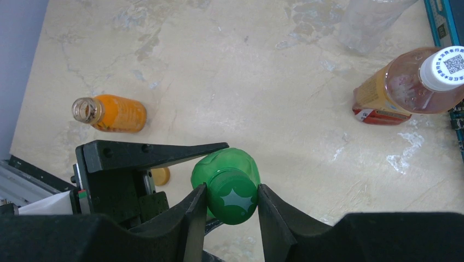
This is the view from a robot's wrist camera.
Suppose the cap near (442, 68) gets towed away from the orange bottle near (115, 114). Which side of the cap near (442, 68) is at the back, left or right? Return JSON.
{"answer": "left"}
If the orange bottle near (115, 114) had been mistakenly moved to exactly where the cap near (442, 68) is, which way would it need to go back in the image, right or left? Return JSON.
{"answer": "left"}
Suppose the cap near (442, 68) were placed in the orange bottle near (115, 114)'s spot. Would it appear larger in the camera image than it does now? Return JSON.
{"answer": "no"}
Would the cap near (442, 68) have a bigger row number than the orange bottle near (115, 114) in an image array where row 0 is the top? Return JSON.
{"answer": "no"}
